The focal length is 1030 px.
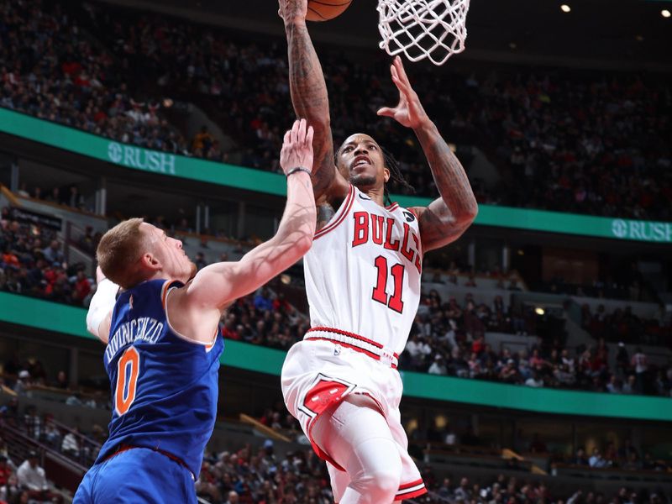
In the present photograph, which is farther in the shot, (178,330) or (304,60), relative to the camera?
(304,60)

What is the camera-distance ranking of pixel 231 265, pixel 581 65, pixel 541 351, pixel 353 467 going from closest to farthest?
1. pixel 231 265
2. pixel 353 467
3. pixel 541 351
4. pixel 581 65

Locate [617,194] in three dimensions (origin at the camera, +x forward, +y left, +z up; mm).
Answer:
(33281, -9063, 1850)

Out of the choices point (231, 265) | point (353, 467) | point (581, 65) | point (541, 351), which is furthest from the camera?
point (581, 65)

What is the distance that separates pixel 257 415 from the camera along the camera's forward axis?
92.1 feet

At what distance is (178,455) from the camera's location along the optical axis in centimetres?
416

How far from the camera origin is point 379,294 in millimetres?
5699

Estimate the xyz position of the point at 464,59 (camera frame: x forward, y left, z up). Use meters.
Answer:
(38.00, -4.70, 7.08)

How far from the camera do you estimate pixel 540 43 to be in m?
37.0

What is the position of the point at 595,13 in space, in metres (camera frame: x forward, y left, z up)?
(34.72, -8.72, 7.99)

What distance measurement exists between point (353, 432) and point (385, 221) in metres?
1.34

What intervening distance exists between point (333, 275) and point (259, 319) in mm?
20045

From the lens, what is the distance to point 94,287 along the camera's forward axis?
75.3 ft

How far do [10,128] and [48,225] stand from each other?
258 centimetres

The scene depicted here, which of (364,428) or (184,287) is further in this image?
(364,428)

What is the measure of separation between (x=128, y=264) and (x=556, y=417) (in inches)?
1076

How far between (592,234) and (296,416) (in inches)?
1083

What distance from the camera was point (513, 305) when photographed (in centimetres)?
3092

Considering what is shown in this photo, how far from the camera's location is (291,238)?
4258 millimetres

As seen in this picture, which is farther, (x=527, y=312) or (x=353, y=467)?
(x=527, y=312)

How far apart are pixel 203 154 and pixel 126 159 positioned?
280 cm

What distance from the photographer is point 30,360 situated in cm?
2414

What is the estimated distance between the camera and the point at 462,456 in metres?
25.4
